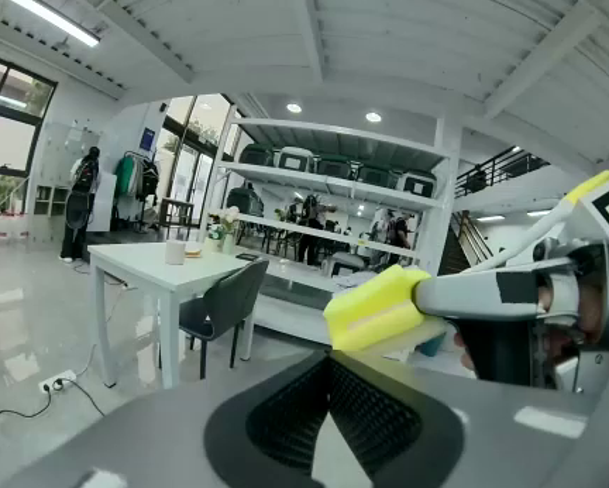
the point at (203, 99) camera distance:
515 cm
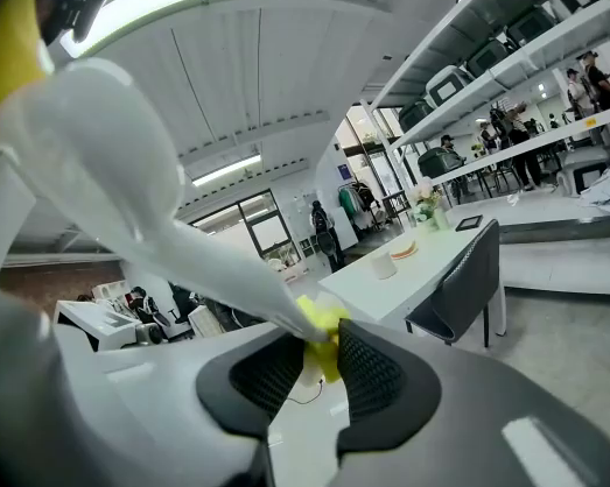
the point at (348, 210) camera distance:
425 cm
